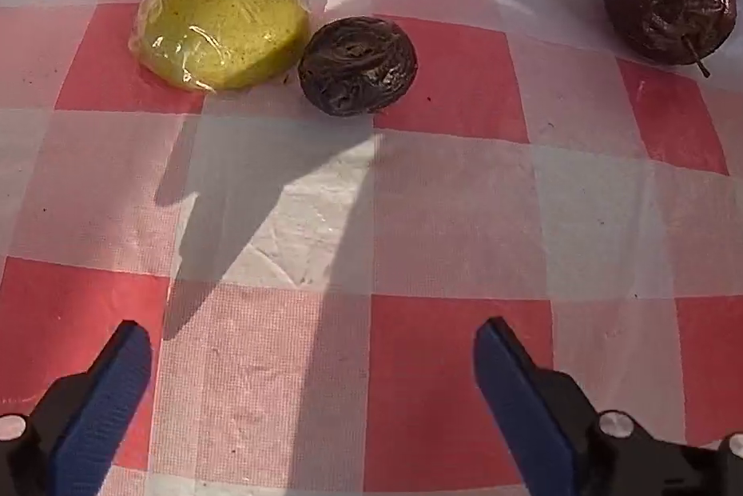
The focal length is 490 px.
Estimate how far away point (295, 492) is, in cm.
11.1
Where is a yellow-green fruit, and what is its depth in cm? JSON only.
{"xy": [216, 25], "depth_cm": 14.9}
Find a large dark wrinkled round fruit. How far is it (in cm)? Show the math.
Location: (358, 64)
Edge pixels: (299, 76), (416, 54)
Apparent size = √((416 − 299)² + (76 − 54)²) = 119 px
Real size ≈ 3.6 cm
Distance from the camera = focal length × real size / apparent size = 490 × 3.6 / 119 = 14.8 cm
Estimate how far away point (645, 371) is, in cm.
12.7
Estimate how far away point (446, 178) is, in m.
0.154
